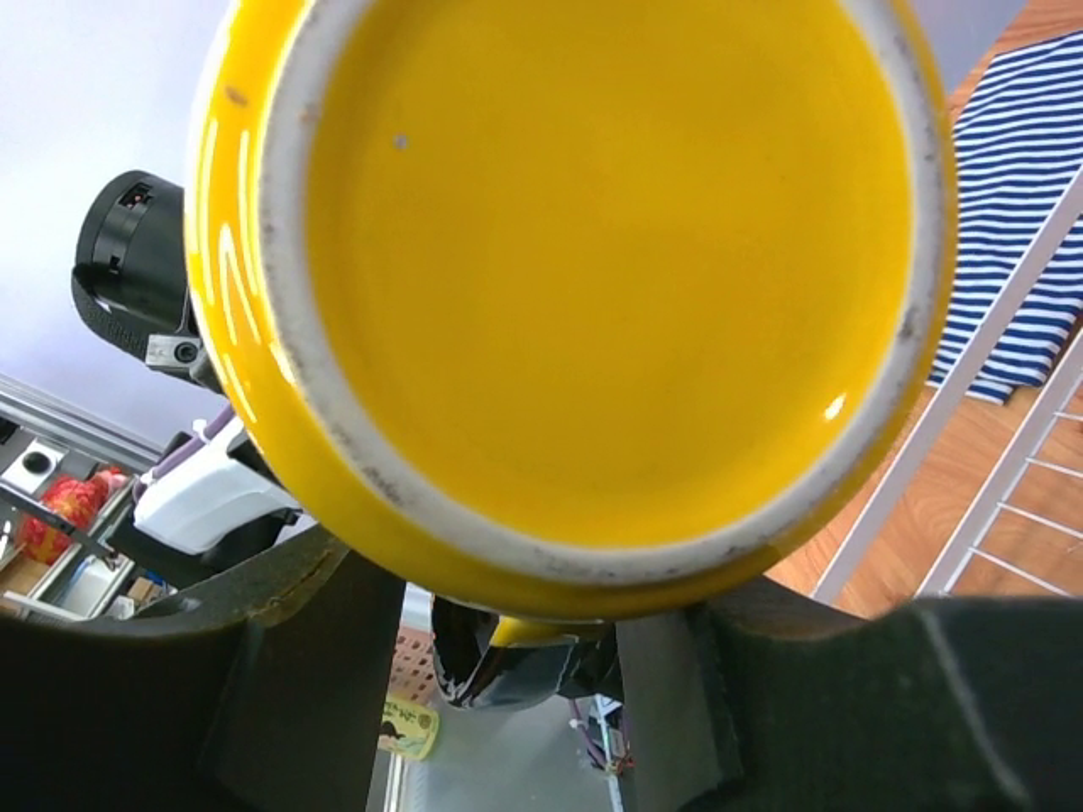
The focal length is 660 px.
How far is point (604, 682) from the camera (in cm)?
50.1
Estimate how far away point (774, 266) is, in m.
0.071
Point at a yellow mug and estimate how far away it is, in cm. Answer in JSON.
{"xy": [569, 283], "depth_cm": 6.8}
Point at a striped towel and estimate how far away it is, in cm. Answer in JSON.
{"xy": [1021, 122], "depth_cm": 48.6}
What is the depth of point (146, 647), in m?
0.047
